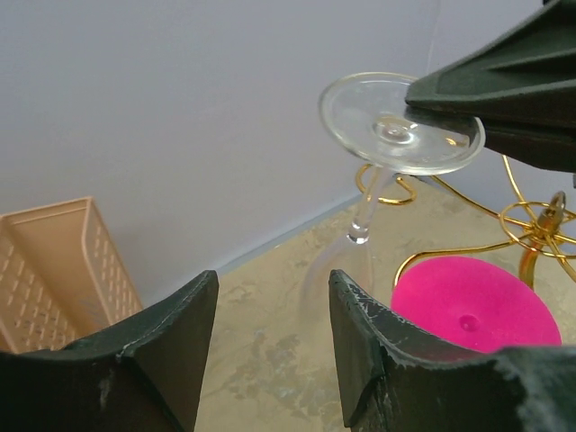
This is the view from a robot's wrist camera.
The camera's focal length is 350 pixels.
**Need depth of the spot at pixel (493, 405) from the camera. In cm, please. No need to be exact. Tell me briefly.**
Depth: 4 cm.

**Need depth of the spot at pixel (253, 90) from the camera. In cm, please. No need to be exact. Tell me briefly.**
Depth: 54 cm.

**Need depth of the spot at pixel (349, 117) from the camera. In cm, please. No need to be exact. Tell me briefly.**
Depth: 14 cm.

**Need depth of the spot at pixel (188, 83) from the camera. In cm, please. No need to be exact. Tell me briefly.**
Depth: 47 cm.

